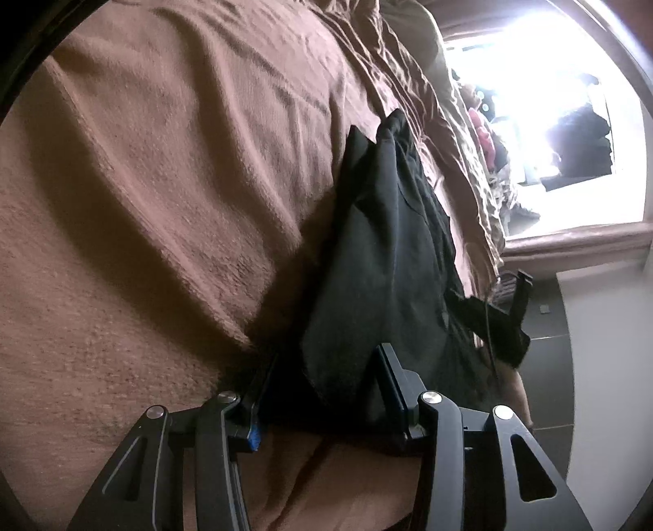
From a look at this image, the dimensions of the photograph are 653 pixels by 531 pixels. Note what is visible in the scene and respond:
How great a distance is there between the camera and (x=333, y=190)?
184mm

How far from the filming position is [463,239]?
2.583 ft

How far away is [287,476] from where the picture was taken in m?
0.094

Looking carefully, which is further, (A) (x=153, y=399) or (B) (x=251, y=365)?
(B) (x=251, y=365)

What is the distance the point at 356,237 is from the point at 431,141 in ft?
2.228

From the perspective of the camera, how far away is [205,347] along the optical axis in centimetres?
8.5

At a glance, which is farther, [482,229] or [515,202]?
[515,202]

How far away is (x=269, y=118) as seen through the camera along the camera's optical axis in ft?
0.441

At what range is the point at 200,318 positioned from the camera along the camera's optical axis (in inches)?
3.36

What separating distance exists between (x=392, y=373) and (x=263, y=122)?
0.155 metres

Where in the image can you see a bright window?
(550,102)

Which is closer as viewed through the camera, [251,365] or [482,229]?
[251,365]

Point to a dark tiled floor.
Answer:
(547, 360)

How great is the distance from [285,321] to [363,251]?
56mm

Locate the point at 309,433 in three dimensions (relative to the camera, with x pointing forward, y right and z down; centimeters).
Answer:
(10.9, -0.9, 7.5)

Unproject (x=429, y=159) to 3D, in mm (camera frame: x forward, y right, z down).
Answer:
(573, 273, -333)

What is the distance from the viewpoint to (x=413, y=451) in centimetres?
6.1

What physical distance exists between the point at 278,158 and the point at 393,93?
55.2 centimetres

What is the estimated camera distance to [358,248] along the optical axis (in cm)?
13.5
